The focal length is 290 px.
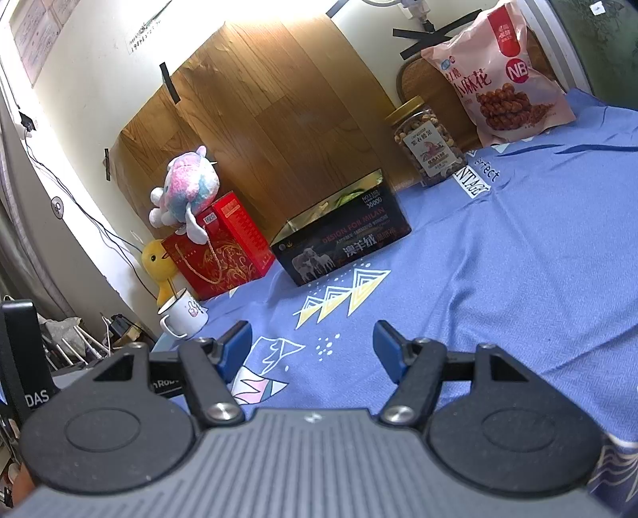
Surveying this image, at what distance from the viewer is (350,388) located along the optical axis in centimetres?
23.7

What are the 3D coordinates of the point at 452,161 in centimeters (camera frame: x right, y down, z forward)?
(25.0, -16.5, 46.2)

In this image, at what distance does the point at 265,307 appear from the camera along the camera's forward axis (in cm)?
48.1

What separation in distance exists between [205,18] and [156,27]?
146 mm

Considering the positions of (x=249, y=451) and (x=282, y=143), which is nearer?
(x=249, y=451)

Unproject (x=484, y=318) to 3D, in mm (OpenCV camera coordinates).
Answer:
(137, 50, 202)

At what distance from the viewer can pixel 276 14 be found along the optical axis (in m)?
0.461

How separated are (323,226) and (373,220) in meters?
0.070

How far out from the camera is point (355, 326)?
305mm

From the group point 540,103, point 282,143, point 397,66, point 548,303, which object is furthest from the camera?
point 282,143

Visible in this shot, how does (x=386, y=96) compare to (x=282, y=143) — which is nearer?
(x=386, y=96)

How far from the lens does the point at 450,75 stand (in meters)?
0.429

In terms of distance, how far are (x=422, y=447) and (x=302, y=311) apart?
0.358 m

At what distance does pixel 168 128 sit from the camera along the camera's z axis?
63.0 cm

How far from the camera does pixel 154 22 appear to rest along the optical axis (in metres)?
0.491

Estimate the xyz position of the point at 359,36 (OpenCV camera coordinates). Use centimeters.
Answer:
(9.8, -44.0, 47.4)

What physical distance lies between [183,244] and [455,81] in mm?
666

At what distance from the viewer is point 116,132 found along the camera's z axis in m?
0.659

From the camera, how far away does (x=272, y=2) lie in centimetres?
44.8

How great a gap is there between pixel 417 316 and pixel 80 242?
3.048 feet

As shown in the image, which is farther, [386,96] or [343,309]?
[386,96]

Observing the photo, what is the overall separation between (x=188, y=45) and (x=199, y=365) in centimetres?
73.2

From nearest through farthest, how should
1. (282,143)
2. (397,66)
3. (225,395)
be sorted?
(225,395)
(397,66)
(282,143)
